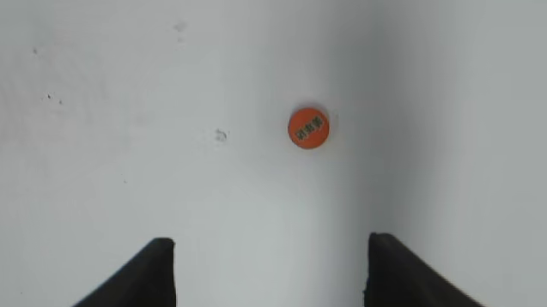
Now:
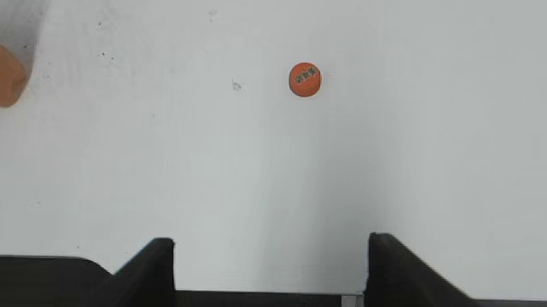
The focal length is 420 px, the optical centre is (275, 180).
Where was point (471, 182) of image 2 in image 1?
[508, 255]
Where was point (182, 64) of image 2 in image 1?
[150, 108]
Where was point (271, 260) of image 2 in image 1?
out of view
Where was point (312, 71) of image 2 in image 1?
[317, 122]
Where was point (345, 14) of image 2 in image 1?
[363, 15]
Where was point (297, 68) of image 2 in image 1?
[298, 117]
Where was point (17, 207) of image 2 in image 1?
[5, 293]
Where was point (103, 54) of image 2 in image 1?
[49, 97]
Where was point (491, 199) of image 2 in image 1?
[529, 275]
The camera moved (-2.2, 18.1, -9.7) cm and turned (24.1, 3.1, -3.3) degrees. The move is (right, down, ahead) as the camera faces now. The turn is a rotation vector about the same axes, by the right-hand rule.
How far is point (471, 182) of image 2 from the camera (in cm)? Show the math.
Match in image 1: (508, 255)
Lens distortion: small
Corrected for the turn = (508, 255) rotated by (-24.1, -3.1, 3.3) degrees = (510, 476)
Parallax in y = 476 - 182 = 294 px
Pixels from centre = 476 - 180 = 296 px
Depth = (focal length · move down - pixels from centre · move ahead) / parallax = (420 · 18.1 - 296 · (-9.7)) / 294 = (7602 - (-2871.2)) / 294 = 10473.2 / 294 = 35.6 cm
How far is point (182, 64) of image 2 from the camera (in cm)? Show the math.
Match in image 1: (150, 108)
Lens distortion: small
Corrected for the turn = (150, 108) rotated by (-24.1, -3.1, 3.3) degrees = (122, 280)
Parallax in y = 280 - 64 = 216 px
Pixels from centre = 280 - 180 = 100 px
Depth = (focal length · move down - pixels from centre · move ahead) / parallax = (420 · 18.1 - 100 · (-9.7)) / 216 = (7602 - (-970)) / 216 = 8572 / 216 = 39.7 cm
